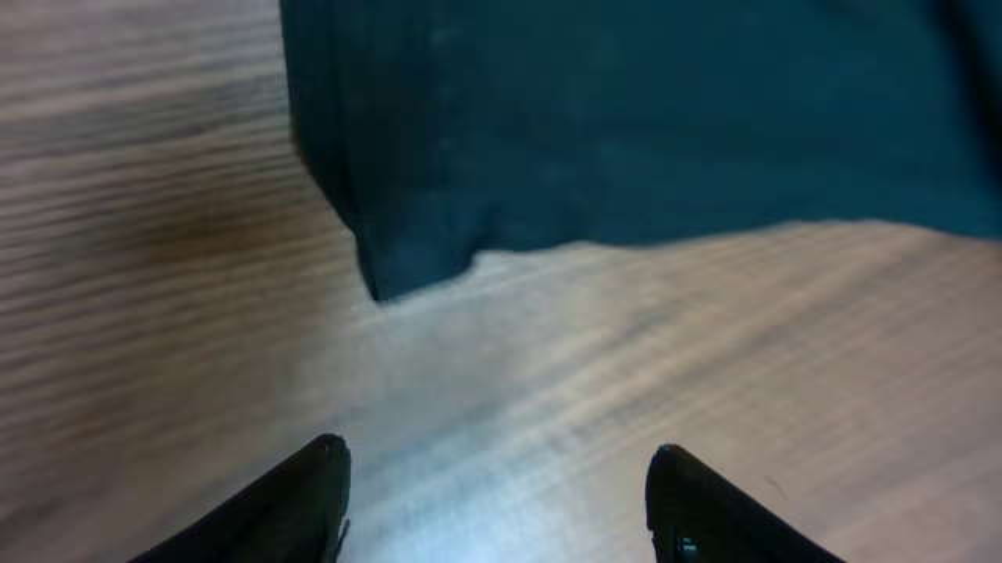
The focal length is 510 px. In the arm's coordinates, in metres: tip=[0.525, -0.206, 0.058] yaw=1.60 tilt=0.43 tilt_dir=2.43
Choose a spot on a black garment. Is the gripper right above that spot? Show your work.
Black garment: pixel (520, 124)
Spot straight below the gripper: (437, 362)
Error right in the image ≈ 0.025 m
Error up in the image ≈ 0.071 m
Image right, in the arm's axes = (cos(yaw), sin(yaw)) = (cos(1.60), sin(1.60)) = (-0.029, 1.000)
Image up, in the arm's axes = (-sin(yaw), cos(yaw)) = (-1.000, -0.029)
Move = error right * image right + error up * image up = 0.025 * (-0.029, 1.000) + 0.071 * (-1.000, -0.029) = (-0.072, 0.023) m
New position = tip + move = (0.525, -0.206) + (-0.072, 0.023) = (0.453, -0.183) m
Length of the move = sqrt((-0.072)^2 + 0.023^2) = 0.076 m
Lined up (within 0.02 m)? 0.076 >= 0.02, so no
